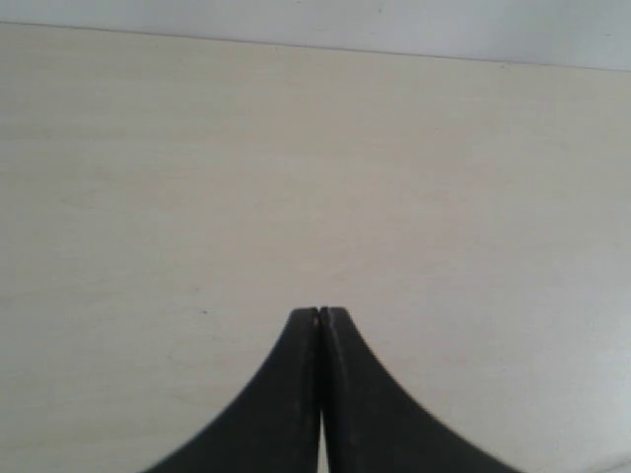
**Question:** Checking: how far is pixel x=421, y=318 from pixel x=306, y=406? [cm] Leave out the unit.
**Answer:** 25.7

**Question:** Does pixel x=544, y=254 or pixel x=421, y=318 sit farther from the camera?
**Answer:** pixel x=544, y=254

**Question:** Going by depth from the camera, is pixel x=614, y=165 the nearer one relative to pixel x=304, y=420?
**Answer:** No

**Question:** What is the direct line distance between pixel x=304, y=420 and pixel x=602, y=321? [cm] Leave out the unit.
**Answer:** 36.2

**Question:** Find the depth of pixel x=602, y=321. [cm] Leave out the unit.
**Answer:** 36.0

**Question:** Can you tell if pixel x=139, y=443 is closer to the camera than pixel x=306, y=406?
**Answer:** No

